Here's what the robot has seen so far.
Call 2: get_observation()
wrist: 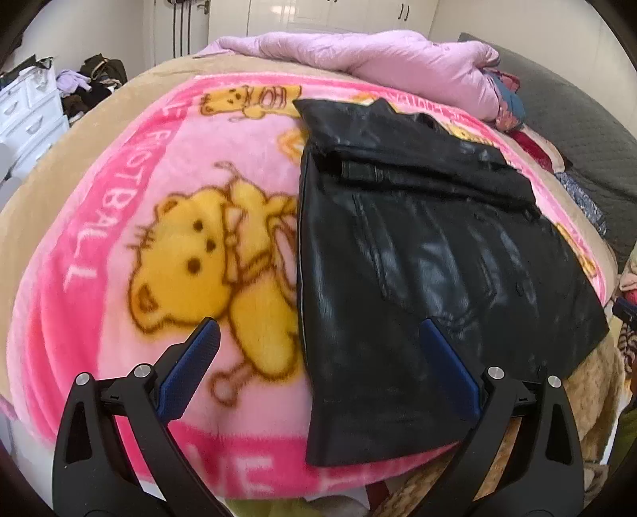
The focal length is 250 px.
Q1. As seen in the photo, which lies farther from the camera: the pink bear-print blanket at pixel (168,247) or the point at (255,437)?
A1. The pink bear-print blanket at pixel (168,247)

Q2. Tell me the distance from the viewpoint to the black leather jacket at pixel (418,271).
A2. 7.4 inches

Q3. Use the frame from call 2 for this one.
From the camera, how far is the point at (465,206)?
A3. 10.9 inches

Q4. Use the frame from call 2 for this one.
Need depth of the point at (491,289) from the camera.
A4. 7.5 inches

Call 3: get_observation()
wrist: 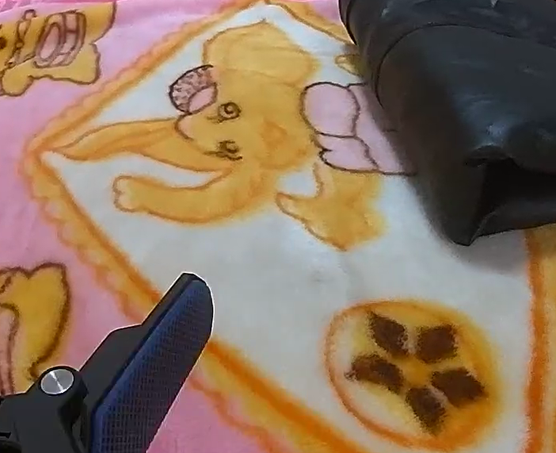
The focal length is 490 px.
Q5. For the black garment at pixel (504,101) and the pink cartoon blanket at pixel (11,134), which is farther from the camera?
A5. The pink cartoon blanket

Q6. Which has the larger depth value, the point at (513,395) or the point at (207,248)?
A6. The point at (207,248)

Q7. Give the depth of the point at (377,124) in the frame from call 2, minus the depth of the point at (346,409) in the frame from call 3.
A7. 4.0 inches

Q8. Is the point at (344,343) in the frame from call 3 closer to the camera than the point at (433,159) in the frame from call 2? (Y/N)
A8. Y

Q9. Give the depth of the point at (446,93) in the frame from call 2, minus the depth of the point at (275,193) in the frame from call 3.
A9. 14.5 inches

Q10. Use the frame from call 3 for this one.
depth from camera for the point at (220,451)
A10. 8.0 inches

